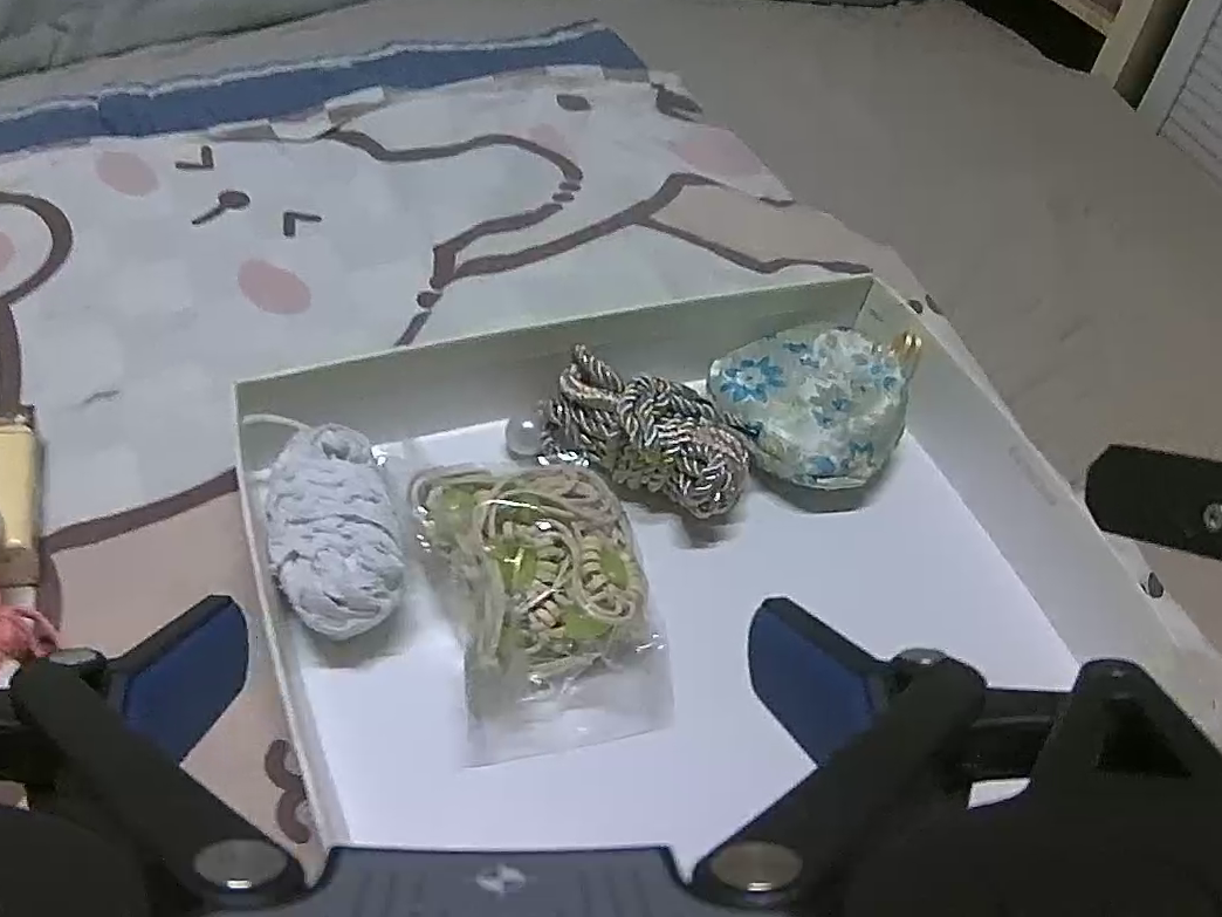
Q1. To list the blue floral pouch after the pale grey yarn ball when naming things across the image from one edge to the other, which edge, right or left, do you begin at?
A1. left

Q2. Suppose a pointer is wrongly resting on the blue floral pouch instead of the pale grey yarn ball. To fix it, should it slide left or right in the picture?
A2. left

